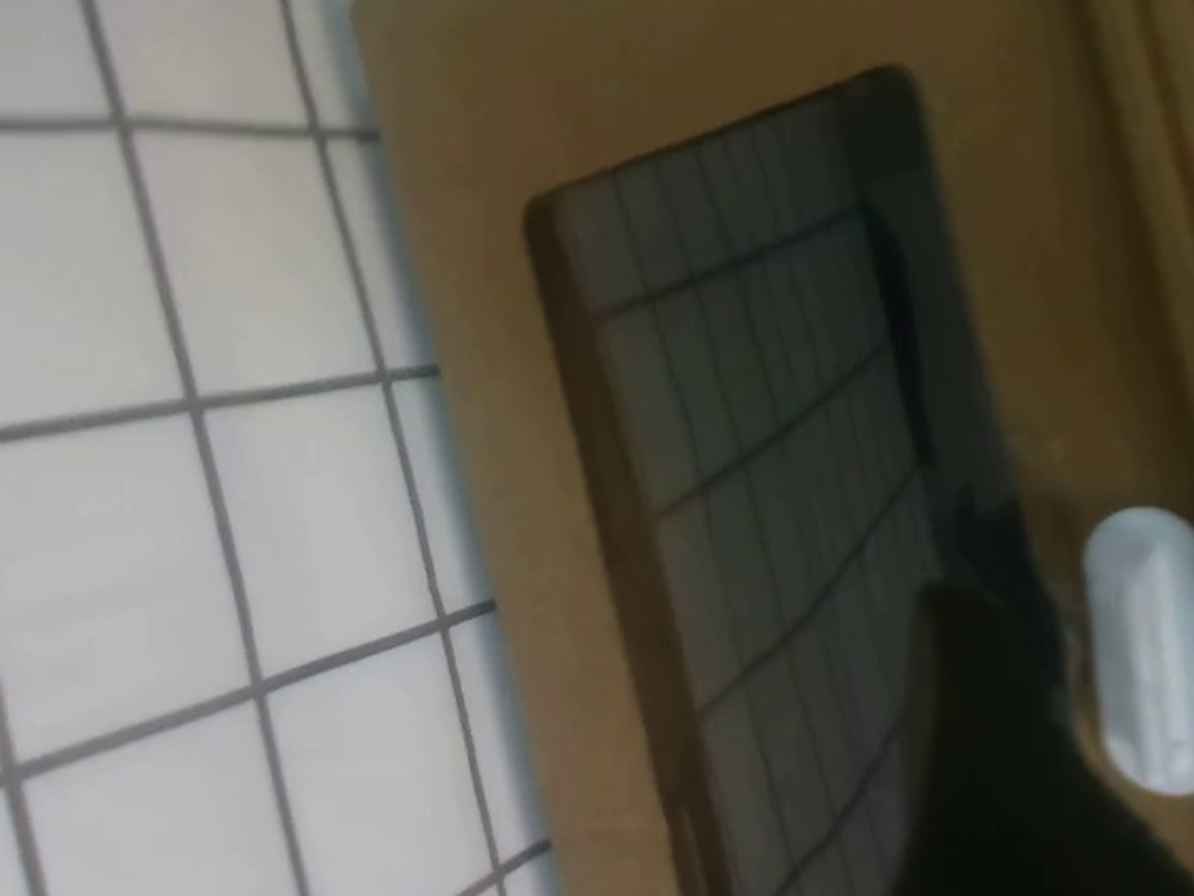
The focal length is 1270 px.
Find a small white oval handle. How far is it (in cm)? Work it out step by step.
Position in the image: (1152, 639)
Endpoints: (1142, 506), (1171, 795)
Size in pixels = sqrt((1171 - 1142)**2 + (795 - 506)**2) = 290 px
Actual size ~ 3.9 cm
Depth = focal length * actual size / size in pixels = 1270 * 3.9 / 290 = 17.1 cm
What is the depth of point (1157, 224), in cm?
16.7
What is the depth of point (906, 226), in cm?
19.2
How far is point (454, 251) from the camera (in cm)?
23.2
